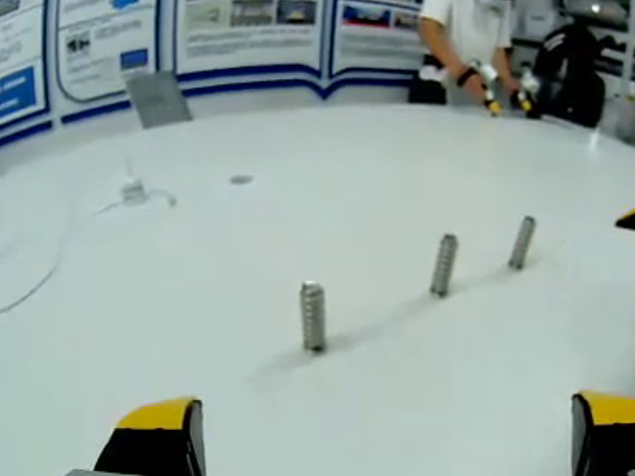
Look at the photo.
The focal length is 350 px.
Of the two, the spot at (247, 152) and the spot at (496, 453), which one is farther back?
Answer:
The spot at (247, 152).
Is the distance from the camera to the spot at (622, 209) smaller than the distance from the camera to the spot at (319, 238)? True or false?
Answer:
False.
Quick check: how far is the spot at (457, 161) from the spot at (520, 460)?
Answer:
Approximately 58.6 centimeters.
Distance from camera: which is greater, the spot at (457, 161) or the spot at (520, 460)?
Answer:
The spot at (457, 161).
